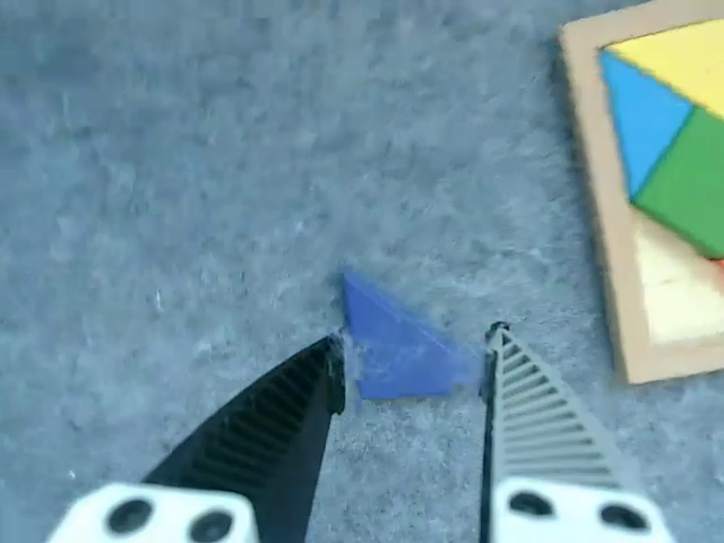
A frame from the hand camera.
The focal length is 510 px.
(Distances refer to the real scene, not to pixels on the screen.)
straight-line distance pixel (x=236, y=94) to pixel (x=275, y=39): 0.022 metres
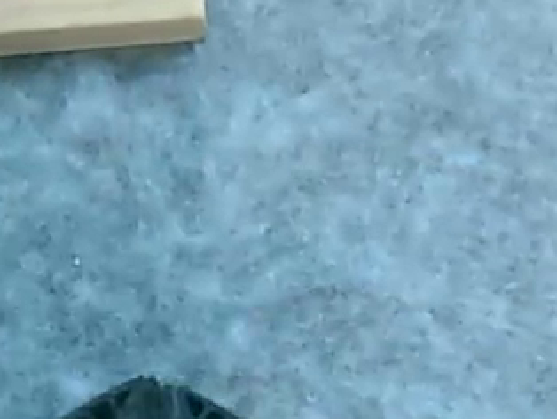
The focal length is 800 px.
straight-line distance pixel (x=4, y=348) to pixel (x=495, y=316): 0.083 metres
